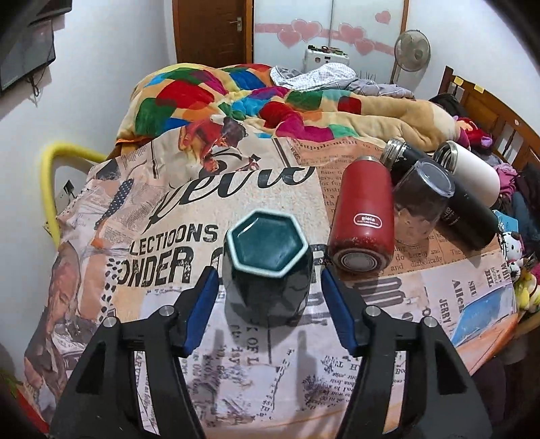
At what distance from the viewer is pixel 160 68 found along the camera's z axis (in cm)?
163.4

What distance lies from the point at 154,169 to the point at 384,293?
0.512 metres

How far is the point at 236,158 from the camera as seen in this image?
0.369 meters

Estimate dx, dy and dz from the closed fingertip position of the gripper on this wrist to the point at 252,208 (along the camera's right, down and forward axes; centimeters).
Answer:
(-2.1, -4.6, 10.8)

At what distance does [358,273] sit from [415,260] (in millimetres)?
87

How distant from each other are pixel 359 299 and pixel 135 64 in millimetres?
2151

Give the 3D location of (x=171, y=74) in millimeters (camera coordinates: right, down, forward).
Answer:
(-338, -491, 526)

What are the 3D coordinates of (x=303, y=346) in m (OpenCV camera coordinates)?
(0.028, 0.109, 0.149)

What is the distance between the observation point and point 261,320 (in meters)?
0.160

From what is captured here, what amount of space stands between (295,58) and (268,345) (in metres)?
2.121

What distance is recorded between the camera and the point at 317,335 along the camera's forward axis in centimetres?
15.5

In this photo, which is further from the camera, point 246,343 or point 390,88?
point 390,88

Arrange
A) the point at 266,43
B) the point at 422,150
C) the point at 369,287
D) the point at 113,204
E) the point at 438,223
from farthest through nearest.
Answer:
the point at 266,43
the point at 422,150
the point at 113,204
the point at 438,223
the point at 369,287

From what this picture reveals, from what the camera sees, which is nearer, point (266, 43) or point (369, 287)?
point (369, 287)

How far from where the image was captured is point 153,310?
180 millimetres

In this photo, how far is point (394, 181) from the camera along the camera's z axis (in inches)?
9.53

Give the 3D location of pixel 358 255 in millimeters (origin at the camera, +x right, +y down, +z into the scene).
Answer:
(71, 31, 156)

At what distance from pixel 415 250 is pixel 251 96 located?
0.705 m

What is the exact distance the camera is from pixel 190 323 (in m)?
0.072

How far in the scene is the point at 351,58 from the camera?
1461mm

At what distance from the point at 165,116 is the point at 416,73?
2125 mm

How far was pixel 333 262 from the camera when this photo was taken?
18.0 centimetres

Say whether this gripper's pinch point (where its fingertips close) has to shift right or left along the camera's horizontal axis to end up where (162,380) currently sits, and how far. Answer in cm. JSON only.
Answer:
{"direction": "left", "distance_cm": 3.1}

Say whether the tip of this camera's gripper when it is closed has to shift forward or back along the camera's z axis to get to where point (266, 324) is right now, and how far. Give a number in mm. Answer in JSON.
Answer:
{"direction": "forward", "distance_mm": 32}

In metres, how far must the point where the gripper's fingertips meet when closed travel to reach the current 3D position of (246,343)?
0.077

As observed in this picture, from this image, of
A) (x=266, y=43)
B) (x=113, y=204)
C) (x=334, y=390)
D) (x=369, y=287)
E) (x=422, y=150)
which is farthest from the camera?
(x=266, y=43)

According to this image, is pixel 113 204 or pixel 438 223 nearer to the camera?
pixel 438 223
